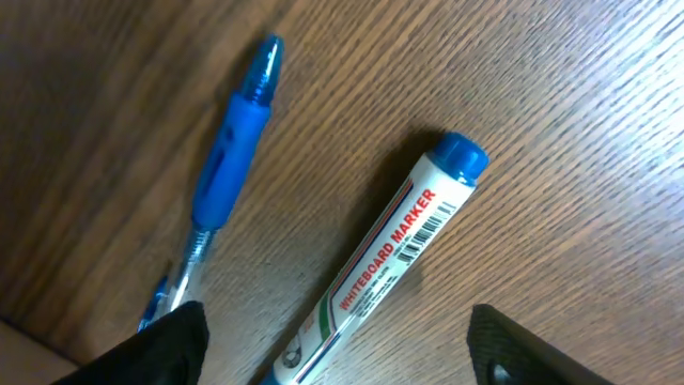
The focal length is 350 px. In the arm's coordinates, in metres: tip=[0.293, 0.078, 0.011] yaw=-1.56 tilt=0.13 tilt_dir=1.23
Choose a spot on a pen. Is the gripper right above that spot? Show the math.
Pen: at (226, 172)
Spot straight below the gripper: (341, 300)
Gap right in the image ~ -0.033 m
Gap up in the image ~ 0.036 m
Image right, in the arm's axes = (cos(yaw), sin(yaw)) = (cos(-1.56), sin(-1.56)) = (0.011, -1.000)
Image up, in the arm's axes = (-sin(yaw), cos(yaw)) = (1.000, 0.011)
Move = gap right * image right + gap up * image up = -0.033 * (0.011, -1.000) + 0.036 * (1.000, 0.011) = (0.036, 0.033) m
New position = tip + move = (0.293, 0.078) + (0.036, 0.033) = (0.329, 0.111) m
Length of the move = sqrt(0.036**2 + 0.033**2) = 0.049 m
Lined up (within 0.02 m)? 0.049 >= 0.02, so no
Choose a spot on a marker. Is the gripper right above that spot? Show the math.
Marker: at (385, 262)
Spot straight below the gripper: (341, 300)
Gap right in the image ~ 0.012 m
Gap up in the image ~ 0.014 m
Image right, in the arm's axes = (cos(yaw), sin(yaw)) = (cos(-1.56), sin(-1.56)) = (0.011, -1.000)
Image up, in the arm's axes = (-sin(yaw), cos(yaw)) = (1.000, 0.011)
Move = gap right * image right + gap up * image up = 0.012 * (0.011, -1.000) + 0.014 * (1.000, 0.011) = (0.014, -0.012) m
New position = tip + move = (0.293, 0.078) + (0.014, -0.012) = (0.307, 0.066) m
Length of the move = sqrt(0.014**2 + (-0.012)**2) = 0.018 m
Lined up (within 0.02 m)? 0.018 < 0.02, so yes
